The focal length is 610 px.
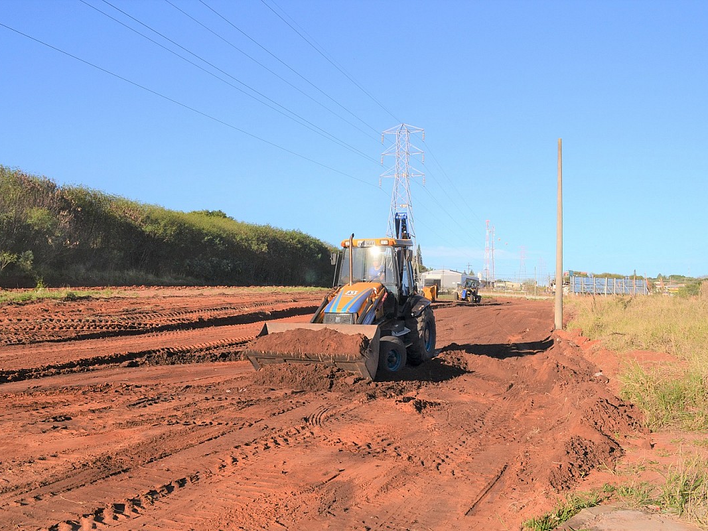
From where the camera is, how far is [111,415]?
726 centimetres

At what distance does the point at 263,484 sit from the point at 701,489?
334 centimetres

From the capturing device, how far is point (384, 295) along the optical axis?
1133cm

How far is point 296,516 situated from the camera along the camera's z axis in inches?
177

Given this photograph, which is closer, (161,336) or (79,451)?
(79,451)

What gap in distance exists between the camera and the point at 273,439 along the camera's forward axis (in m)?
6.48

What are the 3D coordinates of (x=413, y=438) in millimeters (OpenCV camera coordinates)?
(662, 1920, 6824)

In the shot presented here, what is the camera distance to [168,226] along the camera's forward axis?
34.4 m

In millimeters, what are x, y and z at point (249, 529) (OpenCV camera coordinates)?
(-724, 1820, 4226)

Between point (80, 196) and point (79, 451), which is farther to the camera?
point (80, 196)

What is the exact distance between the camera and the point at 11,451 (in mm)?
5659

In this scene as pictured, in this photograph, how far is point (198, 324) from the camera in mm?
17325

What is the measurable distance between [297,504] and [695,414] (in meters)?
5.15

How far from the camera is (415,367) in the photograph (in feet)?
37.5

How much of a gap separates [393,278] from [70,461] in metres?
7.23

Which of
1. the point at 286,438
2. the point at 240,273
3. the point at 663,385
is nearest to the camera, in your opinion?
the point at 286,438

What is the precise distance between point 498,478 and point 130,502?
311cm

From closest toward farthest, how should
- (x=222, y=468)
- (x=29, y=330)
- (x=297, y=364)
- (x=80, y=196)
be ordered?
(x=222, y=468), (x=297, y=364), (x=29, y=330), (x=80, y=196)

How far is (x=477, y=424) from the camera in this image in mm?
7596

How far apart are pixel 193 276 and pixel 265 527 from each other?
3242cm

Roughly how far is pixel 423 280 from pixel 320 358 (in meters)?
41.1

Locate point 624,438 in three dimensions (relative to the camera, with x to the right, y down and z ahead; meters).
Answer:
(2.95, 1.89, 6.73)

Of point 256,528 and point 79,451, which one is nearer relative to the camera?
point 256,528
